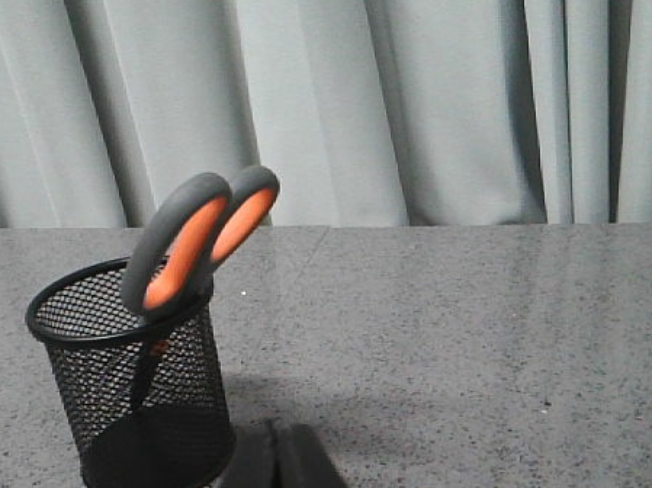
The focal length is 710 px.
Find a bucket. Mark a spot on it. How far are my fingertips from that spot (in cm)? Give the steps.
Where the fingertips would meet: at (282, 483), depth: about 11.7 cm
Bucket: at (135, 384), depth: about 31.7 cm
Ahead = object depth - fingertip depth = 31.7 - 11.7 = 20.0 cm
Right of the fingertips: about -6.4 cm
Down from the fingertips: about 1.0 cm
Total distance = sqrt(ahead^2 + right^2 + down^2) = sqrt(20.0^2 + (-6.4)^2 + 1.0^2) = 21.0 cm
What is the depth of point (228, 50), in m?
0.640
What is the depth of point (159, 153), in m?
0.672
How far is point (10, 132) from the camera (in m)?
0.731
